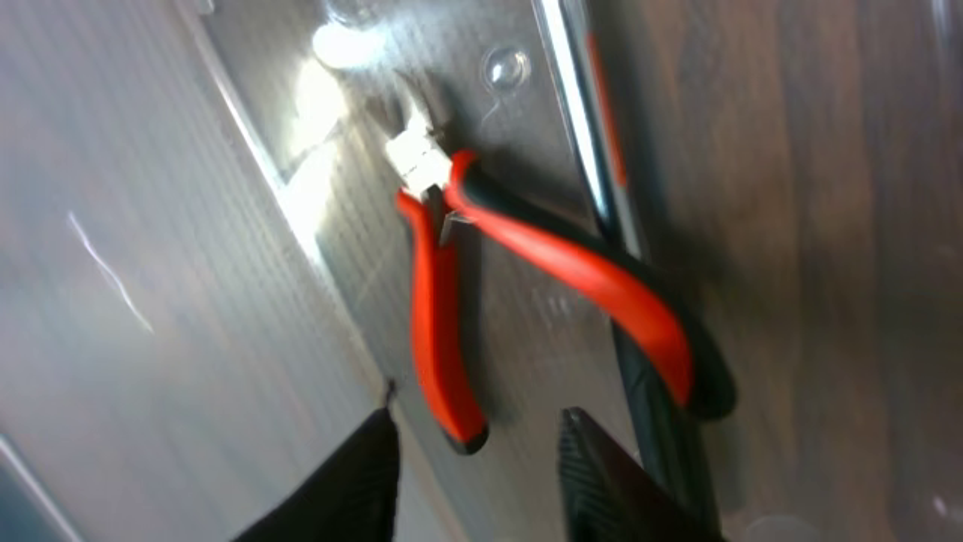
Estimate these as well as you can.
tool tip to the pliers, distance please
2.3 inches
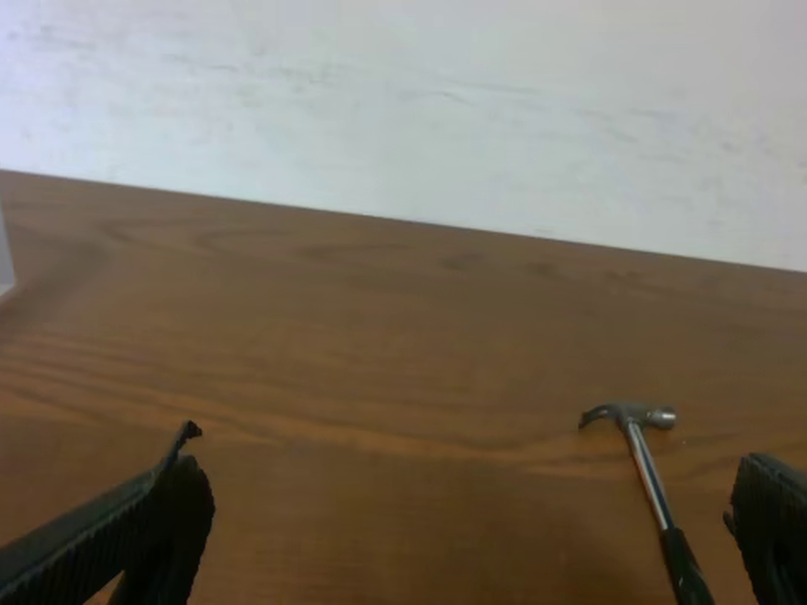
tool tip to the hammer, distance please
11.8 inches
